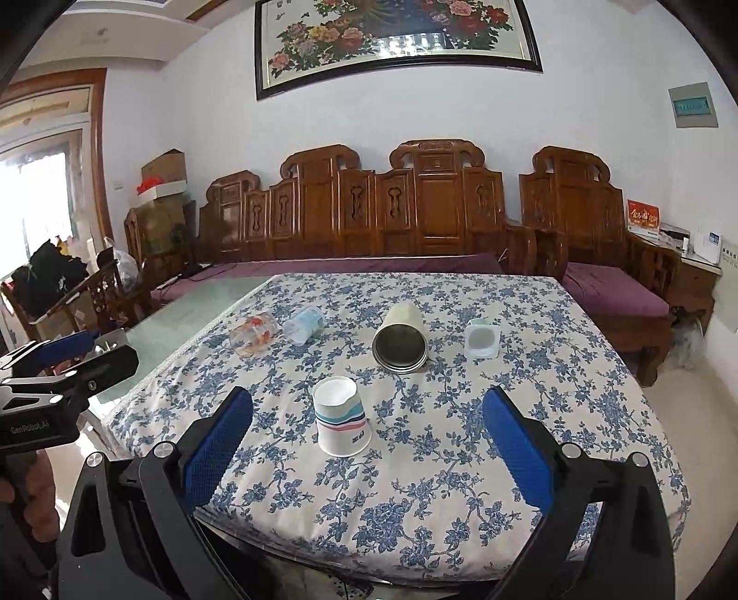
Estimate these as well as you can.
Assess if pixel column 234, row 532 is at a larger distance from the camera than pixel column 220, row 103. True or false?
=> false
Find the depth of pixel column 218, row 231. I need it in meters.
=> Its depth is about 1.88 metres.
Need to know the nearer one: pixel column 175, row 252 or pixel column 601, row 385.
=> It looks like pixel column 601, row 385 is nearer.
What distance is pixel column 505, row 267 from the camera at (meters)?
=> I'd estimate 1.21 metres.
